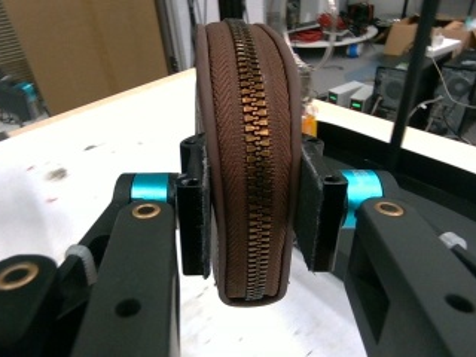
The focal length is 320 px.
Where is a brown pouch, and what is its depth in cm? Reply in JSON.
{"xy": [247, 78], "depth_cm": 9.6}
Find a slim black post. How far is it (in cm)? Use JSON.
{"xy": [421, 33], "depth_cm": 24.7}
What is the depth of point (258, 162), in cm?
9.5
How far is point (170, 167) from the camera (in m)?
0.394
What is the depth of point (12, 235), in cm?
32.2
